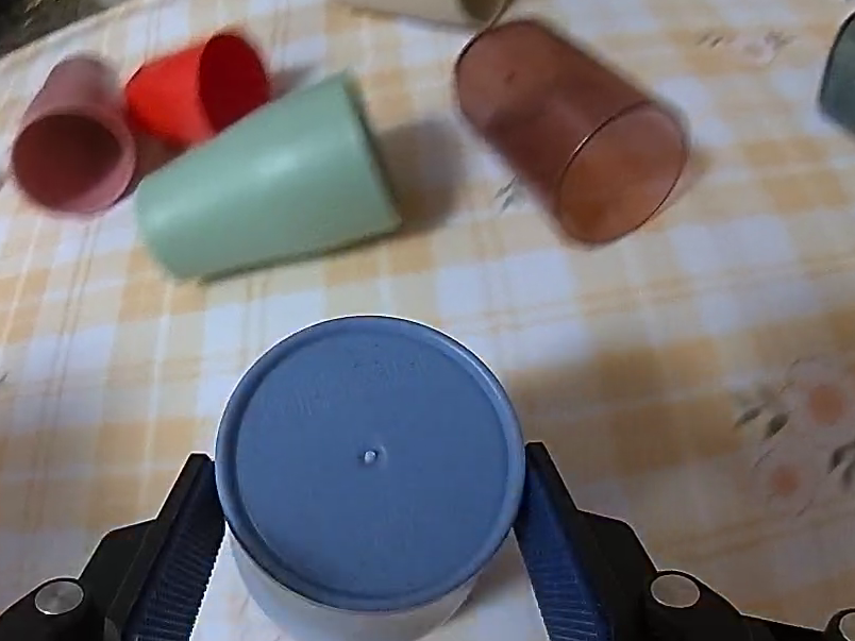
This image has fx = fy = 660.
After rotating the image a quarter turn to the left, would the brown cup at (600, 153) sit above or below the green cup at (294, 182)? Above
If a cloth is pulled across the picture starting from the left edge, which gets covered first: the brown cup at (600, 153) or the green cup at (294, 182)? The green cup
